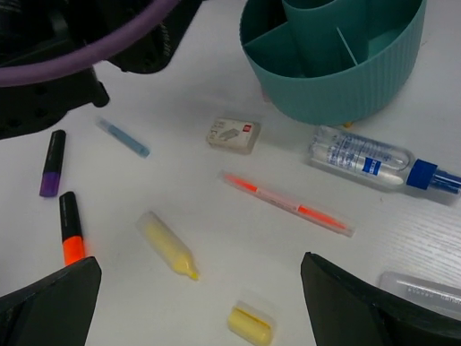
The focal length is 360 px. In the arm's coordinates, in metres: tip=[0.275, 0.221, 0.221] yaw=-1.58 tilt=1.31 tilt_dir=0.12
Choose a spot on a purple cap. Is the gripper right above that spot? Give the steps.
Purple cap: pixel (50, 181)
Spot straight below the gripper: (301, 318)
Error right in the picture ≈ -0.323 m
Error up in the picture ≈ 0.202 m
Picture right, in the arm's axes = (cos(yaw), sin(yaw)) = (cos(-1.58), sin(-1.58)) = (-0.009, -1.000)
Picture up, in the arm's axes = (-sin(yaw), cos(yaw)) = (1.000, -0.009)
Move = error right × picture right + error up × picture up = -0.323 × (-0.009, -1.000) + 0.202 × (1.000, -0.009) = (0.205, 0.321) m
Target = tip + move = (0.275, 0.221) + (0.205, 0.321) = (0.480, 0.542) m
Length of the move = √(0.205² + 0.321²) = 0.381 m
Lined up (within 0.02 m)? 0.381 ≥ 0.02, so no
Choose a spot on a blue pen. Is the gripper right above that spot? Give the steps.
Blue pen: pixel (104, 125)
Spot straight below the gripper: (301, 318)
Error right in the picture ≈ -0.244 m
Error up in the picture ≈ 0.277 m
Picture right, in the arm's axes = (cos(yaw), sin(yaw)) = (cos(-1.58), sin(-1.58)) = (-0.009, -1.000)
Picture up, in the arm's axes = (-sin(yaw), cos(yaw)) = (1.000, -0.009)
Move = error right × picture right + error up × picture up = -0.244 × (-0.009, -1.000) + 0.277 × (1.000, -0.009) = (0.279, 0.242) m
Target = tip + move = (0.275, 0.221) + (0.279, 0.242) = (0.554, 0.463) m
Length of the move = √(0.279² + 0.242²) = 0.369 m
Lined up (within 0.02 m)? 0.369 ≥ 0.02, so no
